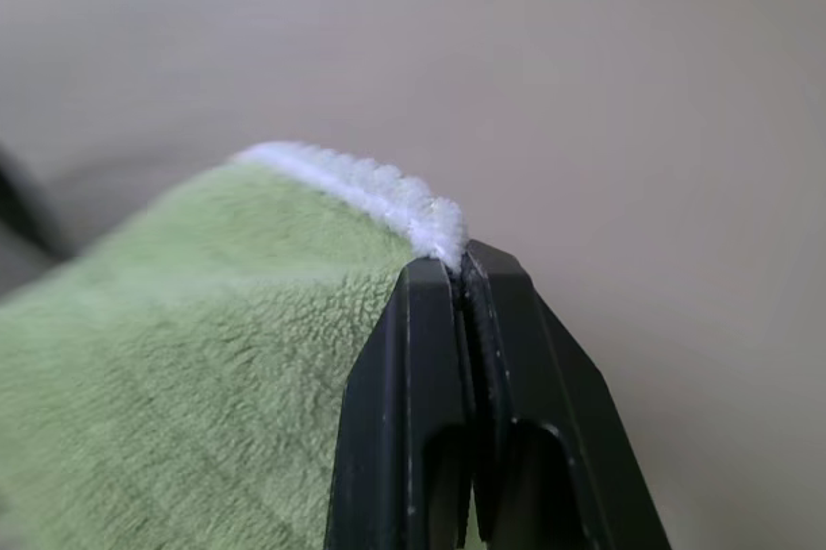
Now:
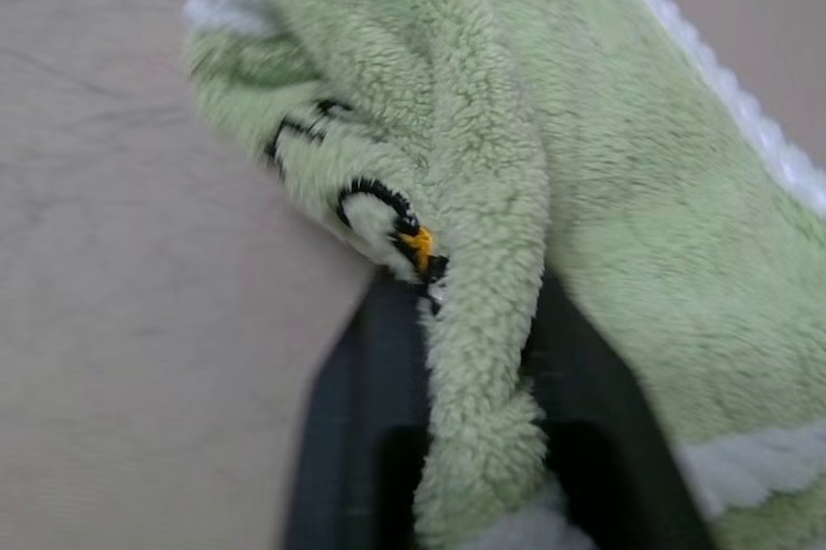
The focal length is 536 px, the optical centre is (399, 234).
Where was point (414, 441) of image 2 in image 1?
on the gripper
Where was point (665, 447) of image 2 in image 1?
on the gripper
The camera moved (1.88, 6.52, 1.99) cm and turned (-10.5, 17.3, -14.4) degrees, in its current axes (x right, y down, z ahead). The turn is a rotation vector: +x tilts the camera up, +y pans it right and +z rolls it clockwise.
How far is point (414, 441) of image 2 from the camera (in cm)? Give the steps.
Match in image 1: it moves with the camera, so can't triangulate
Estimated depth ≈ 5.5 cm
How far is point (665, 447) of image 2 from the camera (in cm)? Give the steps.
Match in image 1: it moves with the camera, so can't triangulate
Estimated depth ≈ 5.5 cm
